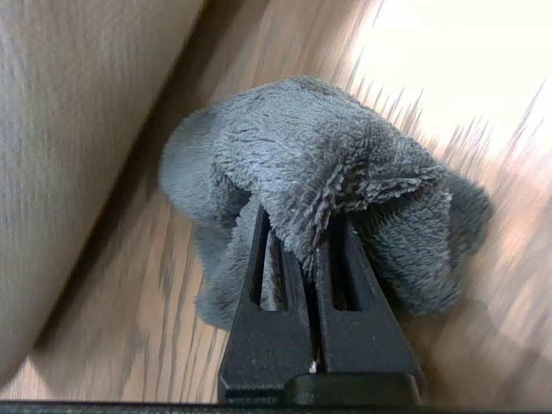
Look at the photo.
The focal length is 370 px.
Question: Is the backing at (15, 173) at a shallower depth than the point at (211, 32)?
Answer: yes

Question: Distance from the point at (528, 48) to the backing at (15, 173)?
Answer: It's about 220 millimetres.

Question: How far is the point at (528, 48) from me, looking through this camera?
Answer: Depth: 141 millimetres.

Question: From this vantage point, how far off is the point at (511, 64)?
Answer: It's about 145 millimetres away.

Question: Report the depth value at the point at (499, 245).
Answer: I'd estimate 149 millimetres.

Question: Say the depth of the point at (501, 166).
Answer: Its depth is about 148 millimetres.

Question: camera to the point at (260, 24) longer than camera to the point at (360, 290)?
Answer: yes

